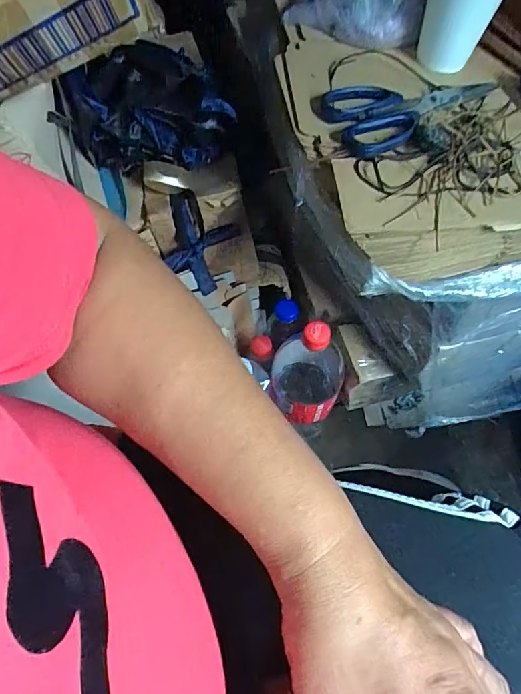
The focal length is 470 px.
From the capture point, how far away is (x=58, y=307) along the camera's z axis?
0.702 ft

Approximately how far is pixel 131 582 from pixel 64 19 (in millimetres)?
395

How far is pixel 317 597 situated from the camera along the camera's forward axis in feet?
0.669

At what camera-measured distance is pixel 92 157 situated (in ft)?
1.736

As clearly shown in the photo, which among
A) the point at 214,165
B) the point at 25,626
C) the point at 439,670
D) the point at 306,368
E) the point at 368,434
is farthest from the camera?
the point at 368,434

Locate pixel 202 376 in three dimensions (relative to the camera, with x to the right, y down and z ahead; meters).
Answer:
(-0.028, 0.014, 0.227)

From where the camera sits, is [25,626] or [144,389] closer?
[25,626]

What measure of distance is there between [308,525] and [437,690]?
3.20 inches

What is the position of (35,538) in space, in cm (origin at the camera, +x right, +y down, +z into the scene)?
(-6.8, 5.8, 14.3)

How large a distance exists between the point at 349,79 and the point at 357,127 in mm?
70

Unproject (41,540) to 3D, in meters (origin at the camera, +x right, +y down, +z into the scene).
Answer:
(-0.067, 0.059, 0.144)

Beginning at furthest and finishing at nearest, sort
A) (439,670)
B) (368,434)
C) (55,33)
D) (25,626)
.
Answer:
(368,434) → (55,33) → (439,670) → (25,626)

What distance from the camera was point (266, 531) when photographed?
21.5cm

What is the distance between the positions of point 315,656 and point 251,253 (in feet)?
1.551

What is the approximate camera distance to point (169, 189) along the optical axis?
519mm

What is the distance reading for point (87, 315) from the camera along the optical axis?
8.86 inches

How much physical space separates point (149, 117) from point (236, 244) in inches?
6.57

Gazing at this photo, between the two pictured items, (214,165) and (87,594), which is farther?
(214,165)

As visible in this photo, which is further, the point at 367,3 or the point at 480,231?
the point at 367,3

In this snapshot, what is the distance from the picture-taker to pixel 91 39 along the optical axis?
1.256ft

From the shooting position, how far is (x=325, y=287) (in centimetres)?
62.9

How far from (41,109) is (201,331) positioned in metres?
0.324

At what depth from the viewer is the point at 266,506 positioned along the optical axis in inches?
8.42
